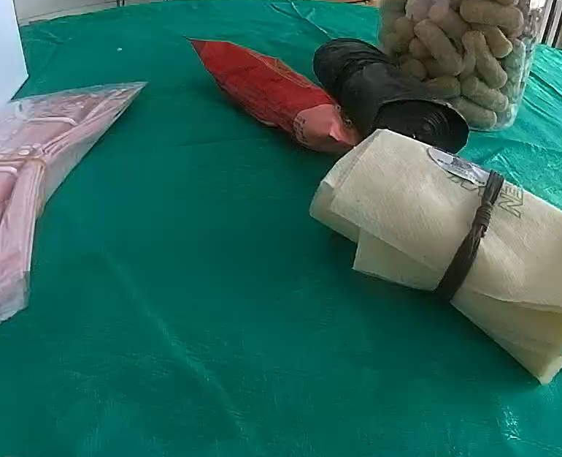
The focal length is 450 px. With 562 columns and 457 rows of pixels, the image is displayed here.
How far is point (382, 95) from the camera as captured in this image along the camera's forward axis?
20.0 centimetres

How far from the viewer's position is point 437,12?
0.234m

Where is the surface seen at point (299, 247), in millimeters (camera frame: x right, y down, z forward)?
(7, 7, 166)

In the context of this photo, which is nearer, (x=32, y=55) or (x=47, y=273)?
(x=47, y=273)

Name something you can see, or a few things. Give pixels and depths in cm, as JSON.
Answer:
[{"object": "cream rolled cloth", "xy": [468, 240], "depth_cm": 13.8}]

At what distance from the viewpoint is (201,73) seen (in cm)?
29.0

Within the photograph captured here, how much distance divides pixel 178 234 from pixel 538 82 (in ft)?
1.379

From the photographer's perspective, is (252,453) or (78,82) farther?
(78,82)

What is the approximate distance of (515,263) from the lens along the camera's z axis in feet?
0.445

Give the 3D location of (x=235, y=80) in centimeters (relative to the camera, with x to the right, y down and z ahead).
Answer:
(-2.2, -7.9, 23.0)

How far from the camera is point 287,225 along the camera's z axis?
0.573ft

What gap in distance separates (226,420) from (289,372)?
0.077ft

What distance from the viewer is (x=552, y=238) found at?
0.473 ft

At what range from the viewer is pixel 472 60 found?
0.241 metres

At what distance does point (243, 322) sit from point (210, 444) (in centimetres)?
4.2

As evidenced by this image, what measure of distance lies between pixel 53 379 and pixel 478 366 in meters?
0.134

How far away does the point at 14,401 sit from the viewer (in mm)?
107
